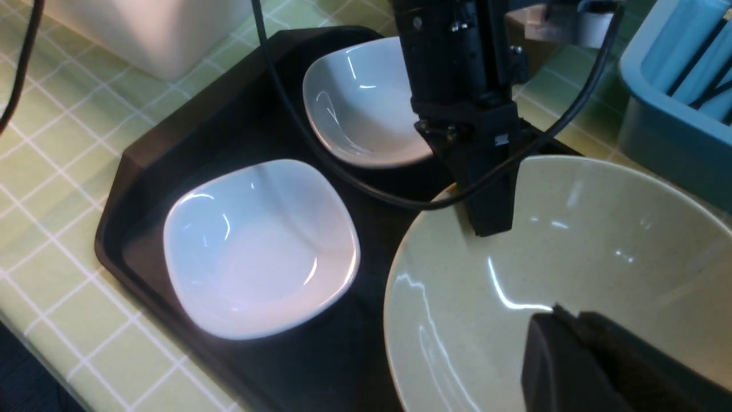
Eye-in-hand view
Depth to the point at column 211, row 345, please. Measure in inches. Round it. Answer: 13
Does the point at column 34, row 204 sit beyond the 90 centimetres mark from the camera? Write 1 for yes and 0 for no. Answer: 0
